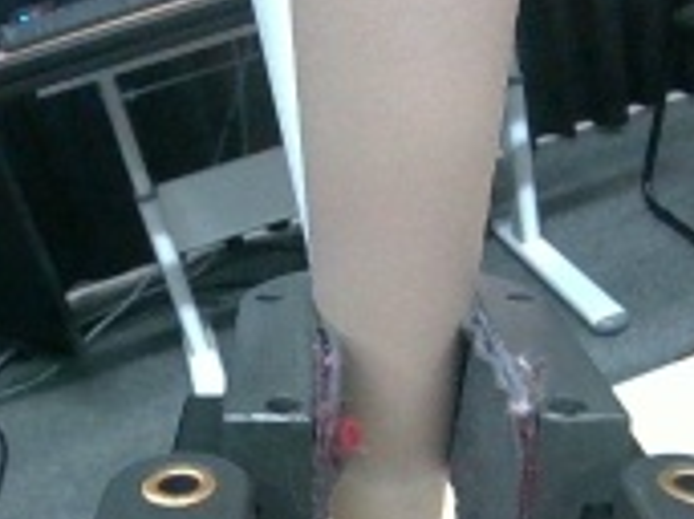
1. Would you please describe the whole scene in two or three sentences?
In the foreground, a dark gripper with worn, reddish and purplish inner edges has a long tan object between its jaws. Behind it are pale metal furniture legs, some cables on the left and dark fabric-like material in the background. The floor is grey, and a bright white patch shows at the right edge.
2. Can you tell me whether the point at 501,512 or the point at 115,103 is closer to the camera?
The point at 501,512.
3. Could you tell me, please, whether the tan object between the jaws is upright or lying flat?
It looks upright.
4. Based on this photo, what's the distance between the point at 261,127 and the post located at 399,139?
1.79 m.
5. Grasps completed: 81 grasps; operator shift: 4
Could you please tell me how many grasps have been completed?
81 grasps
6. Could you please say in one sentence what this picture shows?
A smooth tan, column-like object stands between the two dark jaws of a gripper, with metal table legs and a grey floor behind it.
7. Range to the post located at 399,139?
0.08 m.
